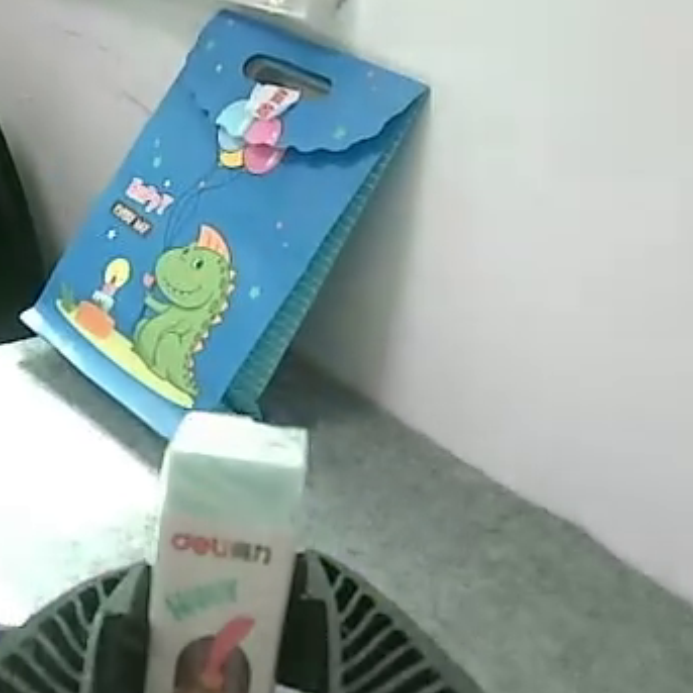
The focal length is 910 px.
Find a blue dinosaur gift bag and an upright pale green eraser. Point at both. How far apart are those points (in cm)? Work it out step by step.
Blue dinosaur gift bag: at (219, 223), depth ~ 62.4 cm
Upright pale green eraser: at (211, 669), depth ~ 12.1 cm
Offset in the image plane ~ 16.3 cm
Depth offset = 62.4 - 12.1 = 50.3 cm
Distance = sqrt(offset in the image plane**2 + depth offset**2) = sqrt(16.3**2 + 50.3**2) = 52.9 cm
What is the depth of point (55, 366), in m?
0.64
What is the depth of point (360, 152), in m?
0.57
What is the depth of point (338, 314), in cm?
67.3
